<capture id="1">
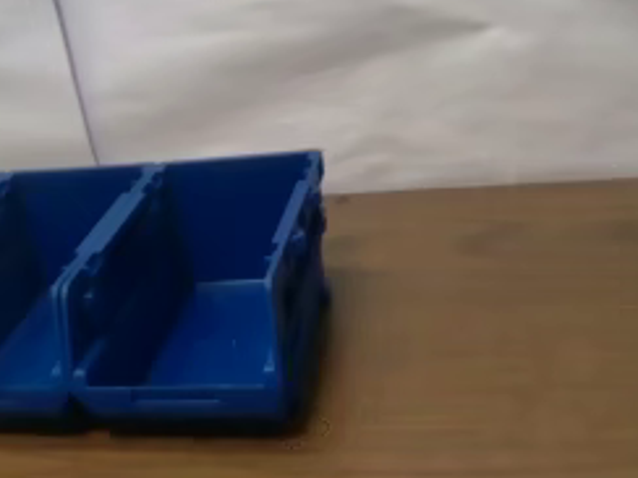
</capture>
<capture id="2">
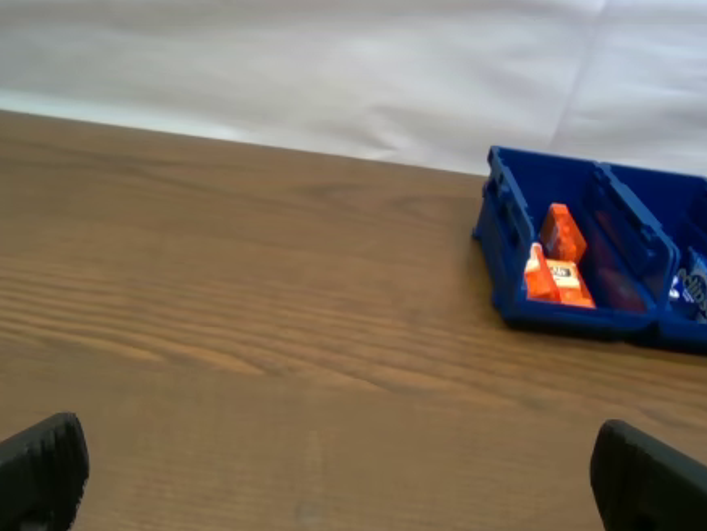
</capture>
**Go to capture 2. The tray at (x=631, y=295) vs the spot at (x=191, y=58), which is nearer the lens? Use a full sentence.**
In the comparison between the tray at (x=631, y=295) and the spot at (x=191, y=58), the closer to the camera is the tray at (x=631, y=295).

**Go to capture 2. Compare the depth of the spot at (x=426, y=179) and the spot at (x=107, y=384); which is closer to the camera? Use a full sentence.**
In the depth comparison of the spot at (x=426, y=179) and the spot at (x=107, y=384), the closer one is the spot at (x=107, y=384).

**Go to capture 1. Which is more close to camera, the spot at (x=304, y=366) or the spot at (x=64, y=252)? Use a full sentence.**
Looking at the spot at (x=304, y=366) and the spot at (x=64, y=252), the camera sits closer to the spot at (x=304, y=366).

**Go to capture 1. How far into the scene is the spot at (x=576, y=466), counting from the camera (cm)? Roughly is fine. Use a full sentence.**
The distance from the camera to the spot at (x=576, y=466) is 35 cm.

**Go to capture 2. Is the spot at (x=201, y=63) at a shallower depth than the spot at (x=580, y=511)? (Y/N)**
N.

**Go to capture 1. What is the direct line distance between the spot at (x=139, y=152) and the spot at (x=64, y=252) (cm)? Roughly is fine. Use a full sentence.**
The actual distance between the spot at (x=139, y=152) and the spot at (x=64, y=252) is close to 13 cm.

